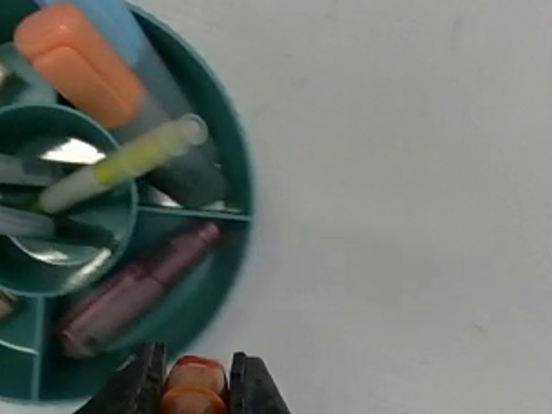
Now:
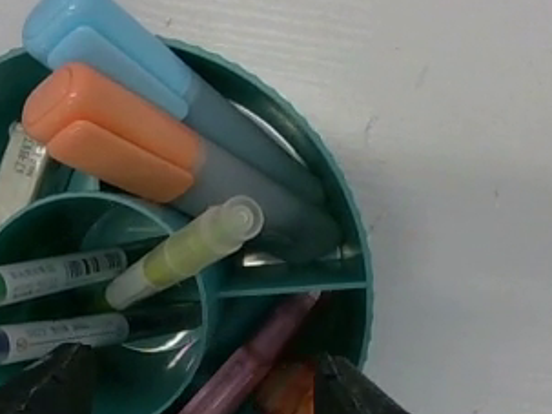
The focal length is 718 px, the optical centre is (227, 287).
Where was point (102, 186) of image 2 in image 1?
[63, 103]
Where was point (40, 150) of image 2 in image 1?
[0, 71]
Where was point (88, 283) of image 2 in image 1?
[32, 184]
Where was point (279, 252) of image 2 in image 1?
[178, 195]
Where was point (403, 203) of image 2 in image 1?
[274, 178]
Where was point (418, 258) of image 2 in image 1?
[279, 223]
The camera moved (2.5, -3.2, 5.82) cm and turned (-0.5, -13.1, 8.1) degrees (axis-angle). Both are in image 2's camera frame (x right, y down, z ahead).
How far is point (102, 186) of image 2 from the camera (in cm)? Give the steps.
Match in image 1: (63, 103)
Lens distortion: small
Without the rotation = (63, 103) rotated by (0.5, 13.1, -8.1) degrees = (205, 115)
Parallax in x = 205 − 102 = 103 px
Pixels from centre = 205 − 227 = -22 px
Depth = (focal length × move right − pixels from centre × move ahead) / parallax = (718 × 2.5 − (-22) × 5.82) / 103 = (1795 − (-128.04)) / 103 = 1923.04 / 103 = 18.7 cm
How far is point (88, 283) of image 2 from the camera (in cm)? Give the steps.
Match in image 1: (32, 184)
Lens distortion: small
Without the rotation = (32, 184) rotated by (0.5, 13.1, -8.1) degrees = (188, 198)
Parallax in x = 188 − 88 = 100 px
Pixels from centre = 188 − 227 = -39 px
Depth = (focal length × move right − pixels from centre × move ahead) / parallax = (718 × 2.5 − (-39) × 5.82) / 100 = (1795 − (-226.98)) / 100 = 2021.98 / 100 = 20.2 cm
